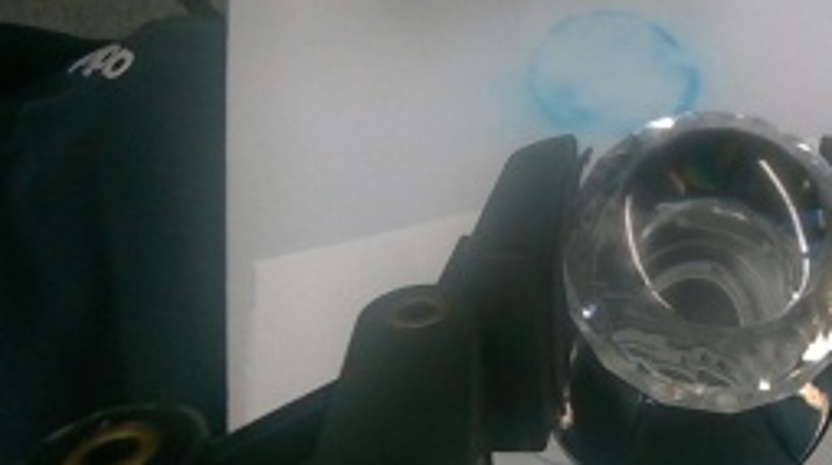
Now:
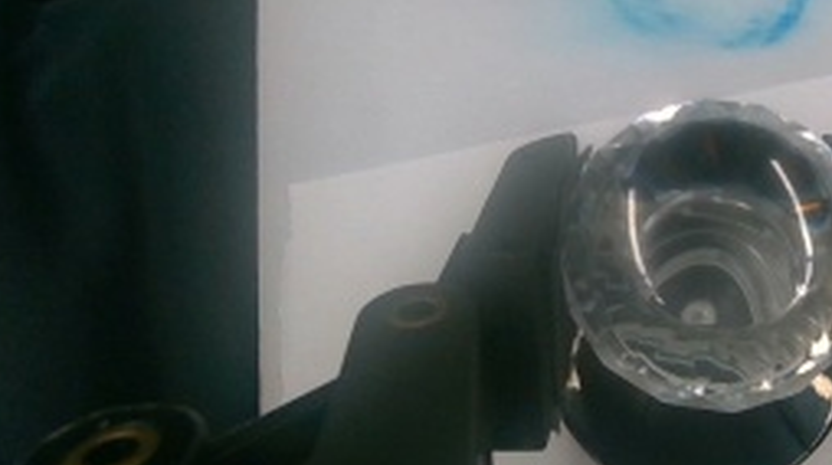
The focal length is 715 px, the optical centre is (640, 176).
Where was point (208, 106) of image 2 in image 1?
[175, 194]
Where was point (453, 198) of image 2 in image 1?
[398, 269]
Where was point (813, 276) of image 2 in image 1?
moved
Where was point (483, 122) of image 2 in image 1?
[424, 205]
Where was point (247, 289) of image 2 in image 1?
[212, 356]
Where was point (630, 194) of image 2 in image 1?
moved
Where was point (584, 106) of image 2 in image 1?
hidden
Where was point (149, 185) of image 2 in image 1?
[119, 266]
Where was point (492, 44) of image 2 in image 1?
[433, 138]
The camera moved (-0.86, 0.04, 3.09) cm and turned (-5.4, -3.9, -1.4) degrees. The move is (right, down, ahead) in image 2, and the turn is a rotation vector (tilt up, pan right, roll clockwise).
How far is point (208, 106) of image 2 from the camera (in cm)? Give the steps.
Match in image 1: (175, 194)
Lens distortion: small
Corrected for the turn = (175, 194) rotated by (5.4, 3.9, 1.4) degrees = (241, 117)
Shift in x = 241 - 208 = 33 px
Pixels from centre = 241 - 640 = -399 px
Depth = (focal length * move right - pixels from centre * move ahead) / shift = (715 * (-0.86) - (-399) * 3.09) / 33 = (-614.9 - (-1232.91)) / 33 = 618.01 / 33 = 18.7 cm
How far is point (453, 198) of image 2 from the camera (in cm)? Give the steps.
Match in image 1: (398, 269)
Lens distortion: small
Corrected for the turn = (398, 269) rotated by (5.4, 3.9, 1.4) degrees = (451, 195)
Shift in y = 195 - 198 = -3 px, too small to triangulate
Depth ~ 14.6 cm
